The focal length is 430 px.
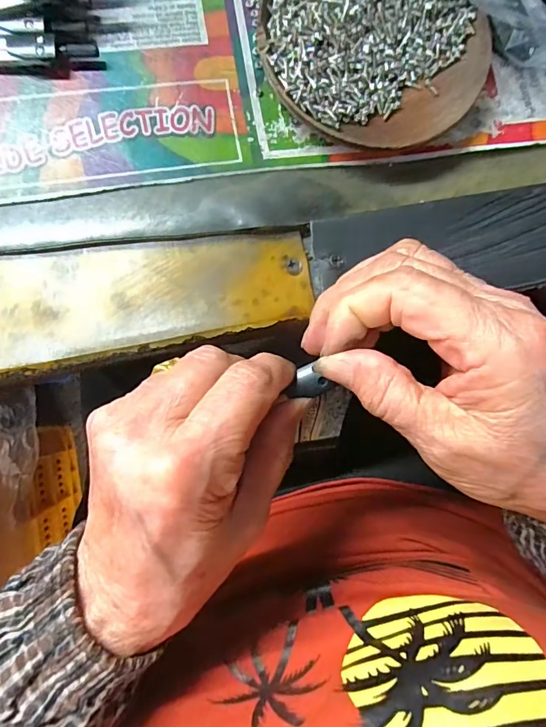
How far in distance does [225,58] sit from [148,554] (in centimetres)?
23.6

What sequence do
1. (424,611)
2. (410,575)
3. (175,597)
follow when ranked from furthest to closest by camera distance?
1. (410,575)
2. (424,611)
3. (175,597)

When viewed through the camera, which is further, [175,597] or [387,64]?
[387,64]

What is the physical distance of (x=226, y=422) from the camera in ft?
0.448

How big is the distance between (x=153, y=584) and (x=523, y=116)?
0.946 feet

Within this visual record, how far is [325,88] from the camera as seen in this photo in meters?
0.208

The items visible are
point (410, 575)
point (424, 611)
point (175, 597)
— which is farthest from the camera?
point (410, 575)

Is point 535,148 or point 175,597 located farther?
point 535,148

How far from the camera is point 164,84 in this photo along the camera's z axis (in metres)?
0.216

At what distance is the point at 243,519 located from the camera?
0.508ft

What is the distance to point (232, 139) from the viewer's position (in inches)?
8.49

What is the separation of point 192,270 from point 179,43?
0.120 m

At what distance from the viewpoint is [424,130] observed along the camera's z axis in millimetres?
212

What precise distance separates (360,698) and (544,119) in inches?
11.66

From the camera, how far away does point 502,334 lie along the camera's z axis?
13.2 cm

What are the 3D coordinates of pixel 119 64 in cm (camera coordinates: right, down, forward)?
(-7.8, -15.2, 21.6)

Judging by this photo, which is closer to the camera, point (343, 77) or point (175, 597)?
point (175, 597)

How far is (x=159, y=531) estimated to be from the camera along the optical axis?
13.0 centimetres

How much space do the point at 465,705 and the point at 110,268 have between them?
232mm

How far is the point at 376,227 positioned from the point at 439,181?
0.160 ft

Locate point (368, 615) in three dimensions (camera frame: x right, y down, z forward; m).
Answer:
(0.046, 0.122, 0.207)

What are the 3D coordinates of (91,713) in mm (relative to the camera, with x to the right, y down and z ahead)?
(-65, 125, 152)

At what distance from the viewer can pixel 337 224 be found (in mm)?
212
